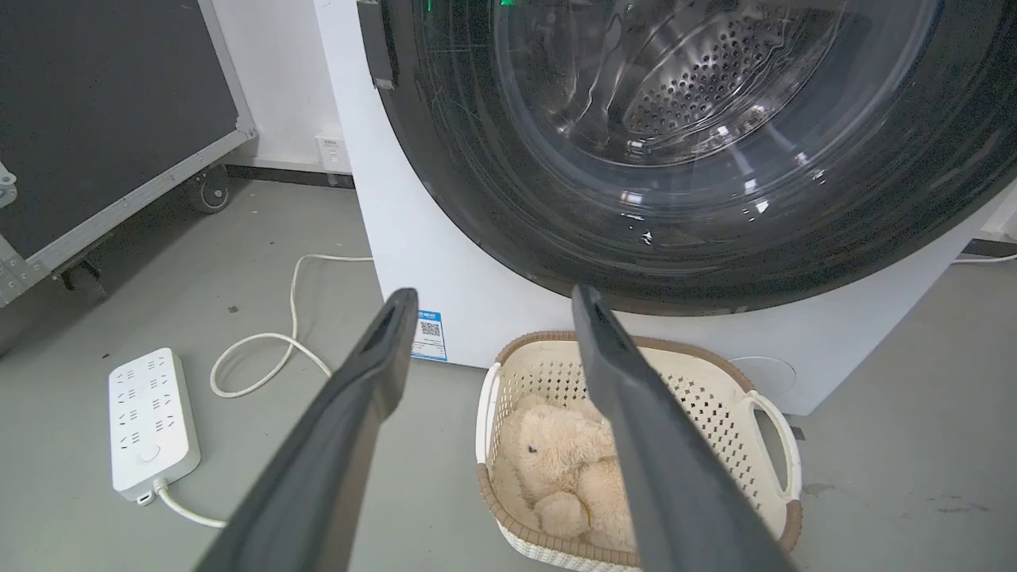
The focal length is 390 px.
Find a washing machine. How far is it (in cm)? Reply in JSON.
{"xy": [721, 157], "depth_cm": 36.4}
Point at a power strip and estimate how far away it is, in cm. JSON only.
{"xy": [153, 442], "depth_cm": 51.0}
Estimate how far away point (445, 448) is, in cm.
52.8
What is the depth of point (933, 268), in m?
0.352
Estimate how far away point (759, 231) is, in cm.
33.4
